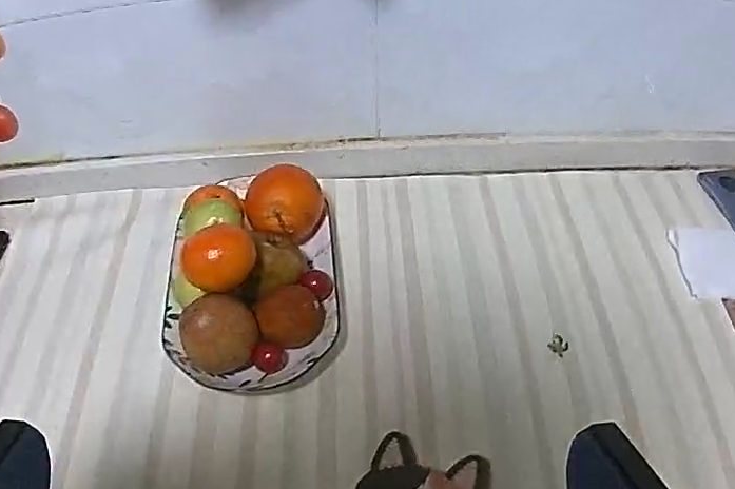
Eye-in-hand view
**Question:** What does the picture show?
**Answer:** A dish filled with assorted fruit sits on a pale striped cloth, with dark gripper tips at the bottom corners of the view.

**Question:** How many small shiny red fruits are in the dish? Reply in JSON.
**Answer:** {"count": 2}

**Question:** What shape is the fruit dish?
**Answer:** It is an elongated shape with rounded corners.

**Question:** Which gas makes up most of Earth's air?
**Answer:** Nitrogen

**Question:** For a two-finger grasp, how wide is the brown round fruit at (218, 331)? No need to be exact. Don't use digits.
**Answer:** six centimetres

